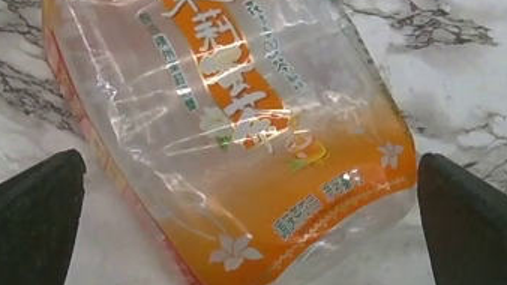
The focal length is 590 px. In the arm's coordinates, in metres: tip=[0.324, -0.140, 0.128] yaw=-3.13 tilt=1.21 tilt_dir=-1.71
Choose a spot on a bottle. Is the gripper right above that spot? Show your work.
Bottle: pixel (219, 81)
Where the gripper would land: (205, 190)
Error right in the picture ≈ 0.005 m
Error up in the picture ≈ 0.039 m
Picture right, in the arm's axes = (cos(yaw), sin(yaw)) = (cos(-3.13), sin(-3.13)) = (-1.000, -0.012)
Picture up, in the arm's axes = (-sin(yaw), cos(yaw)) = (0.012, -1.000)
Move = error right × picture right + error up × picture up = 0.005 × (-1.000, -0.012) + 0.039 × (0.012, -1.000) = (-0.005, -0.039) m
New position = tip + move = (0.324, -0.140) + (-0.005, -0.039) = (0.319, -0.179) m
Length of the move = √((-0.005)² + (-0.039)²) = 0.039 m
Lined up (within 0.02 m)? 0.039 ≥ 0.02, so no
